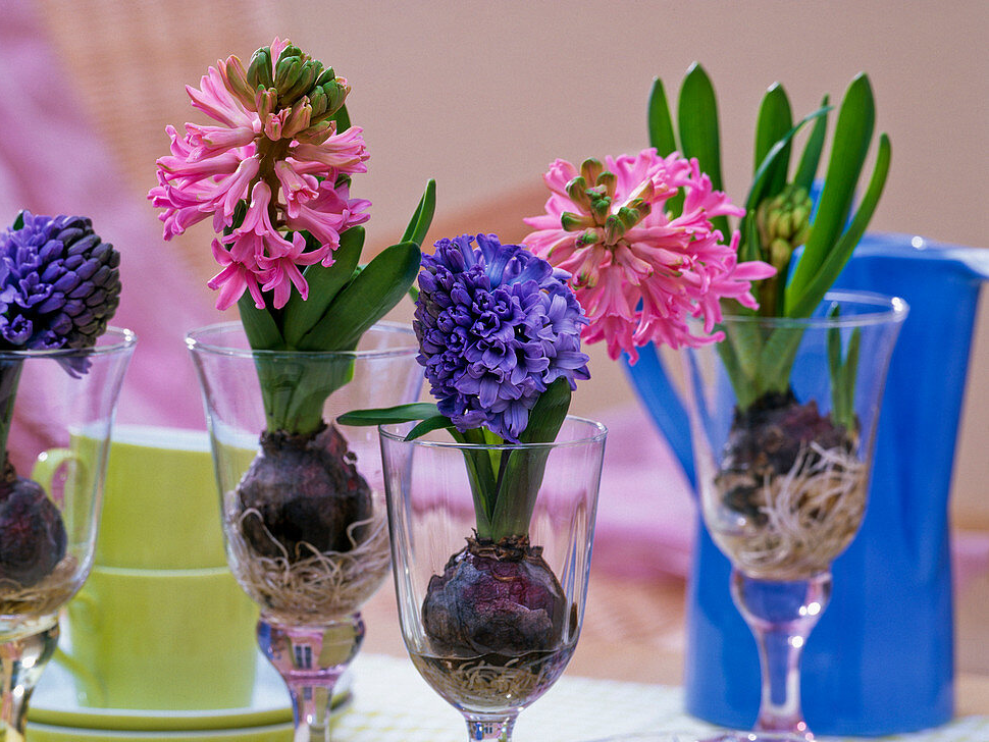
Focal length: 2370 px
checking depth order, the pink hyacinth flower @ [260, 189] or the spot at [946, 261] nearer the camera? the pink hyacinth flower @ [260, 189]
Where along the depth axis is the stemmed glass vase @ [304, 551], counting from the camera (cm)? approximately 83.2 cm
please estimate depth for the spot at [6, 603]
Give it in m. approximately 0.831 m
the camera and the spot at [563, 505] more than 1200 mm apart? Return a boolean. false
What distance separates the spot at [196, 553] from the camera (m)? approximately 0.938 m
